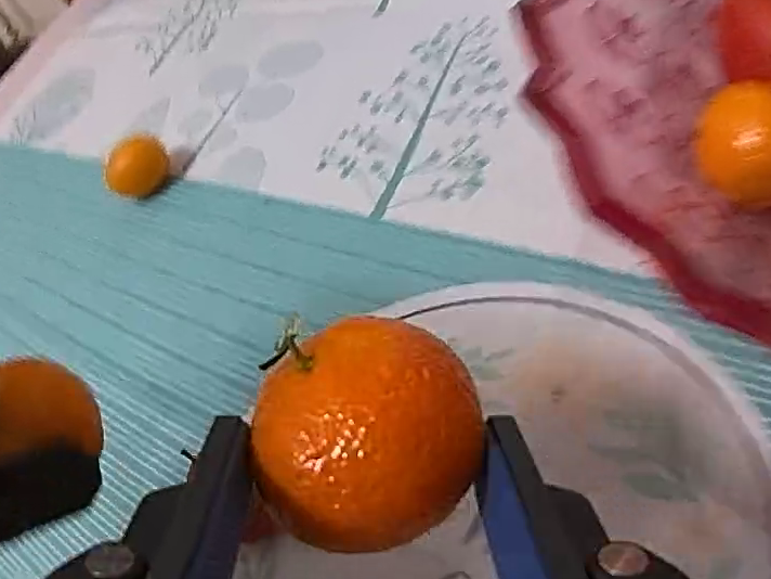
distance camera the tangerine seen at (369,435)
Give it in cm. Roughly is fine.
It's 10 cm away.

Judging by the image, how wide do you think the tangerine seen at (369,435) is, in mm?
Looks like 40 mm.

